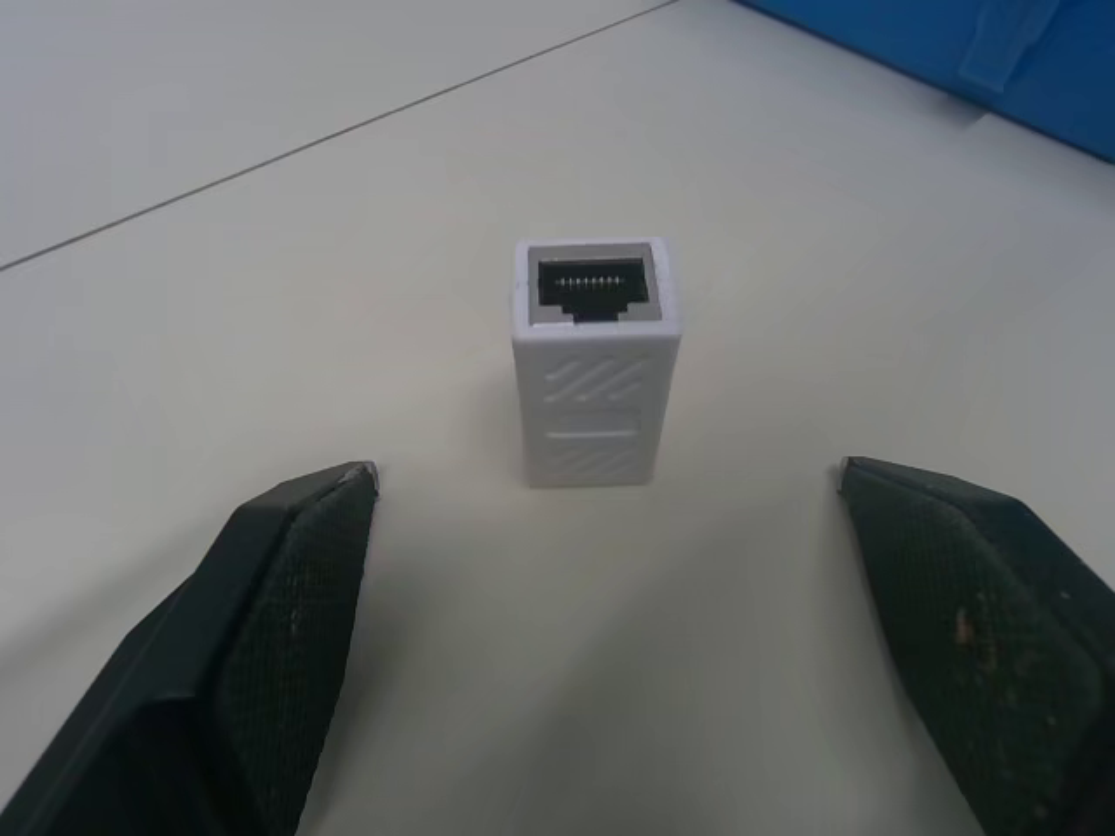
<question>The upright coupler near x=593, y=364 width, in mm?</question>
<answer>21 millimetres</answer>
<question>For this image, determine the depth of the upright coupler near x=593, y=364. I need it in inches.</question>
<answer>3.5 inches</answer>
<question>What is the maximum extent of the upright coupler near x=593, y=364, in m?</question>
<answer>0.038 metres</answer>
